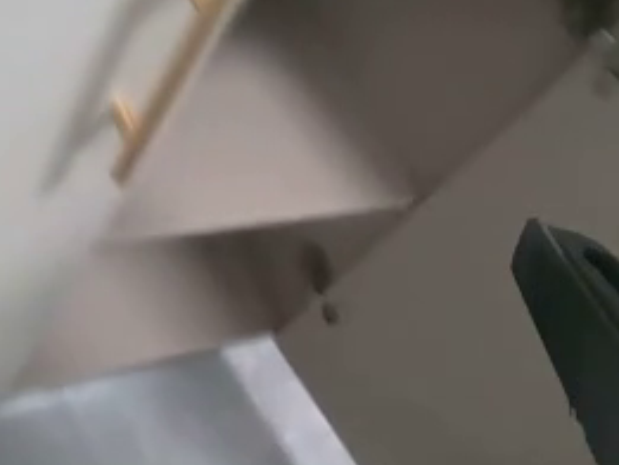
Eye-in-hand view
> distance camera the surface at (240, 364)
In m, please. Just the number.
1.091
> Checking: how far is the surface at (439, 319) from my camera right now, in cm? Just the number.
83.0
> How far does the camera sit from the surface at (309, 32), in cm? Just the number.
90.1
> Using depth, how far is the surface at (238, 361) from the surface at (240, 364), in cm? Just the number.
0.5
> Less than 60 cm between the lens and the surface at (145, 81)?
Yes.
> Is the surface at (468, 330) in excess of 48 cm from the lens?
Yes.
